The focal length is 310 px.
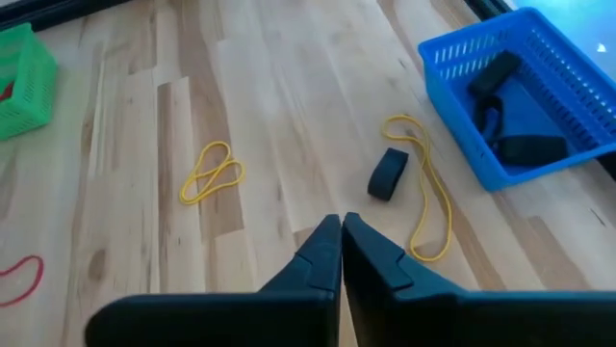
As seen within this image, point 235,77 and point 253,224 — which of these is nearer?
point 253,224

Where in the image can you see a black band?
(388, 174)

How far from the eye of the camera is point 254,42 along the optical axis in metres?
0.415

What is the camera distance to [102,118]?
0.399 meters

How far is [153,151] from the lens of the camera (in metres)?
0.359

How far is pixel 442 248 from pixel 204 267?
0.691 feet

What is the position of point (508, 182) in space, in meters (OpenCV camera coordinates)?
(0.138, 0.006, 0.220)

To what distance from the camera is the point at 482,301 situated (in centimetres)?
3.4

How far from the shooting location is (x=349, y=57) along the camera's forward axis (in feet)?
1.225

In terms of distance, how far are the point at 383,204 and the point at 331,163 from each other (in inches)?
2.60

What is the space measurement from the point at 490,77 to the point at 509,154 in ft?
0.279

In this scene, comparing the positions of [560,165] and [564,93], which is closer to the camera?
[560,165]

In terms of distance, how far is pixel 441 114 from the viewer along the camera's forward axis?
30.7 cm

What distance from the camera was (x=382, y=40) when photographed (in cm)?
37.6

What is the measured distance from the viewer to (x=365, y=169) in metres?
0.303

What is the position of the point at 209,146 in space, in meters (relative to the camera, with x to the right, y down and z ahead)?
(-0.117, -0.031, 0.349)

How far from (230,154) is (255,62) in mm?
136

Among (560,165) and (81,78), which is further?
(81,78)

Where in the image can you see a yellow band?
(427, 210)
